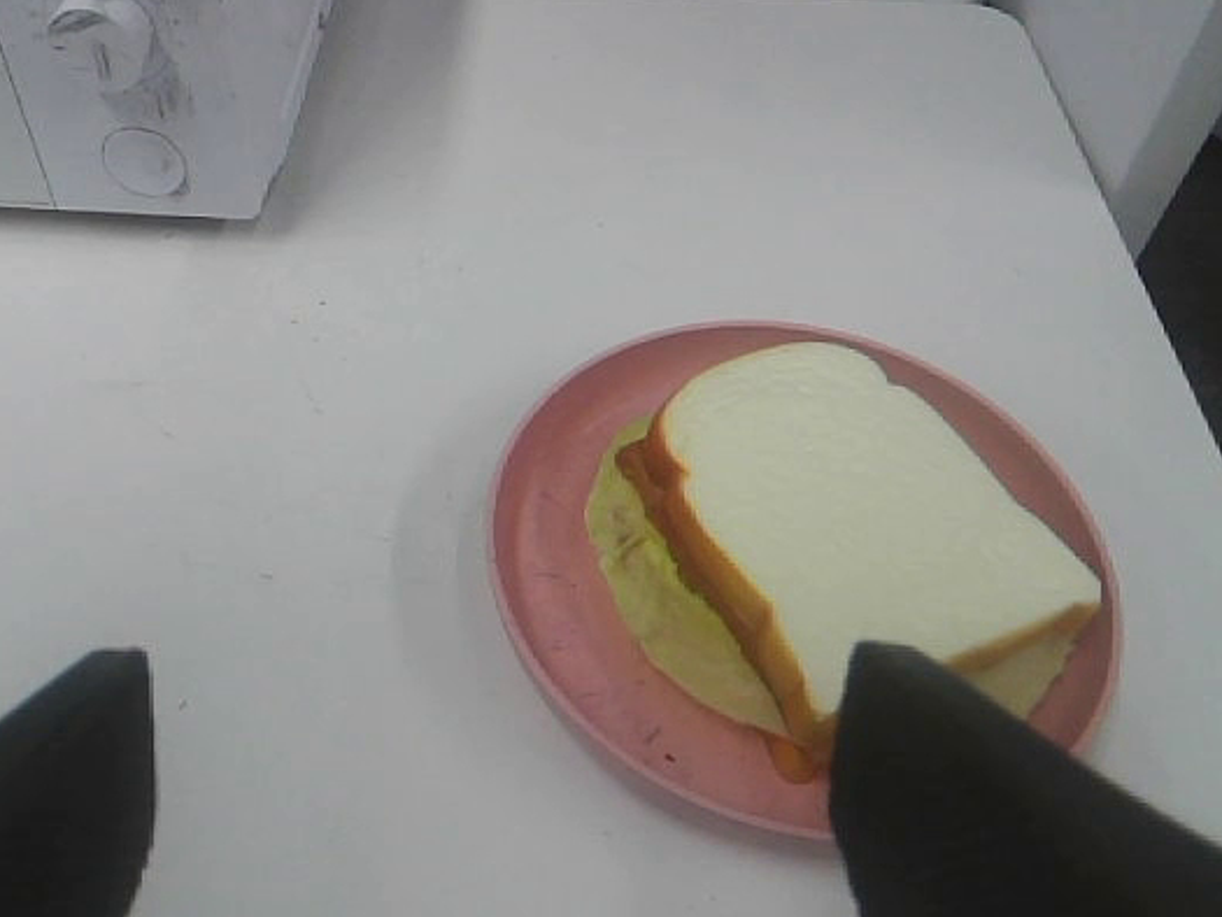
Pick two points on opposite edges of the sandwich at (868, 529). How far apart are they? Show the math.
Actual size ~ 12.7 cm
Edges: (696, 697), (962, 439)
Size in pixels = sqrt((962 - 696)**2 + (697 - 439)**2) = 371 px
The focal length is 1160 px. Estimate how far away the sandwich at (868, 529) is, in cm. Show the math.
Distance = focal length * actual size / size in pixels = 1160 * 12.7 / 371 = 39.7 cm
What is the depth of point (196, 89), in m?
0.473
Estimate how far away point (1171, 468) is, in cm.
46.0
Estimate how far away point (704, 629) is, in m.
0.378
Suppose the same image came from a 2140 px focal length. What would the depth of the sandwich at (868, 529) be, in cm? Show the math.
Distance = focal length * actual size / size in pixels = 2140 * 12.7 / 371 = 73.3 cm
